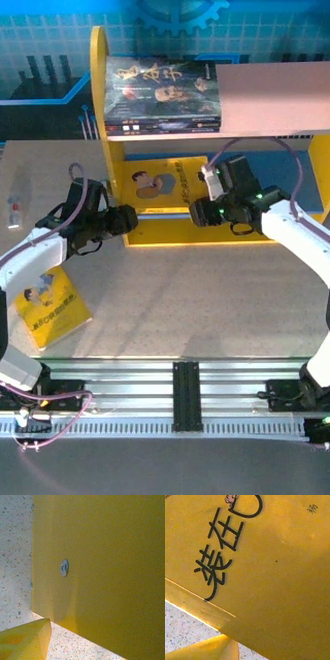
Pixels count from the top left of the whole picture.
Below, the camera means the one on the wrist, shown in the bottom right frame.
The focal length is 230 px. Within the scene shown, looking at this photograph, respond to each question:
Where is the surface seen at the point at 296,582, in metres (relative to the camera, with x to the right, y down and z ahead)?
(0.016, 0.002, 0.077)

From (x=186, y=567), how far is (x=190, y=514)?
0.02 meters

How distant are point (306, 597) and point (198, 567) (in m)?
0.04

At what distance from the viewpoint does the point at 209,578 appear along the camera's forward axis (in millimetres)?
90

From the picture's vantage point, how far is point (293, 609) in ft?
0.26

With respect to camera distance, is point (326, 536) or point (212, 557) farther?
point (212, 557)

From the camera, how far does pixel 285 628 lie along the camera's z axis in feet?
0.26

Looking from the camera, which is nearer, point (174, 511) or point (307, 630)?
point (307, 630)

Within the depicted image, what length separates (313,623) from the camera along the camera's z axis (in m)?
0.08

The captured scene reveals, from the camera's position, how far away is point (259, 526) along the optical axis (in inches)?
3.42

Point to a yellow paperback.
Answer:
[275,534]

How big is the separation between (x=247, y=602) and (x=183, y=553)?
0.04 metres

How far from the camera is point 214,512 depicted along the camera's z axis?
94 mm

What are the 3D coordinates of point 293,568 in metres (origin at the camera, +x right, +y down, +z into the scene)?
(0.016, -0.003, 0.077)

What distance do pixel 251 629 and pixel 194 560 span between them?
36 millimetres

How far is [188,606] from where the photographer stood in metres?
0.09

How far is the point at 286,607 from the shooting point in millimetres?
79
